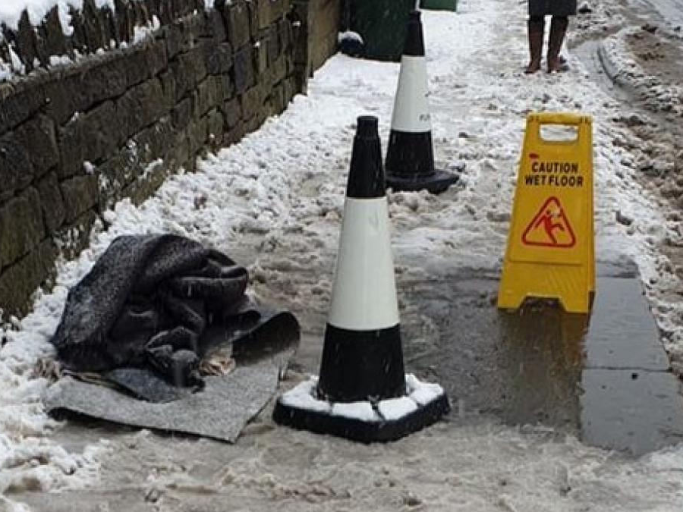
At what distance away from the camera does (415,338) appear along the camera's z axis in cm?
495

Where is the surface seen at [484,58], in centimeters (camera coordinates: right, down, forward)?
(169, -234, 1372)

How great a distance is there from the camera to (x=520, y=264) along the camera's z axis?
209 inches

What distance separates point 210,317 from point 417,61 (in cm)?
337

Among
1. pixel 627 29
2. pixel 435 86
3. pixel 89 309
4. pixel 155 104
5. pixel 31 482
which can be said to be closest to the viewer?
pixel 31 482

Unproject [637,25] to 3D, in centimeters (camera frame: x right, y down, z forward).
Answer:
(457, -356, 1799)

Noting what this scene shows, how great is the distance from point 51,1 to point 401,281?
209cm

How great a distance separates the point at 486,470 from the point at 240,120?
4.96 meters

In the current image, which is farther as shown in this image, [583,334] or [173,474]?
[583,334]

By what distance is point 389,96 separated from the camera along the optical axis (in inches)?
418

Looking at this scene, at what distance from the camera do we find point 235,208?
6679 mm

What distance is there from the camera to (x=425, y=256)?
6091mm

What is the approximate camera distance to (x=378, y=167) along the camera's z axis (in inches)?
157

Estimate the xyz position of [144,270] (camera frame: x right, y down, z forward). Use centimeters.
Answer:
(-77, 6, 451)

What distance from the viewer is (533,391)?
14.4ft

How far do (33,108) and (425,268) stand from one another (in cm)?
218

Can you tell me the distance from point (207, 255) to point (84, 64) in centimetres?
121

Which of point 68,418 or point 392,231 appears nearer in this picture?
point 68,418

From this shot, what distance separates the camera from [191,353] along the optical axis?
4.29m

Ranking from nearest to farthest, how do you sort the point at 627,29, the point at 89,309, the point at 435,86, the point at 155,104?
1. the point at 89,309
2. the point at 155,104
3. the point at 435,86
4. the point at 627,29

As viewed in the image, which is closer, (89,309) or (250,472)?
(250,472)

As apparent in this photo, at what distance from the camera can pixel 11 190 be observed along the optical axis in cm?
447

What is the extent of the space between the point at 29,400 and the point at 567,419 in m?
1.89
